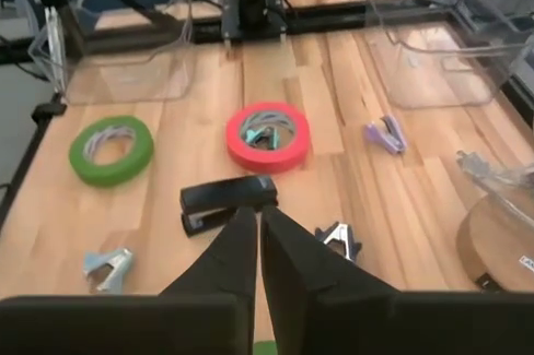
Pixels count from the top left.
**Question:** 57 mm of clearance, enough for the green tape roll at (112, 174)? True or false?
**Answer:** false

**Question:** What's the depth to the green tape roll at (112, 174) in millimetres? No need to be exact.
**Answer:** 487 mm

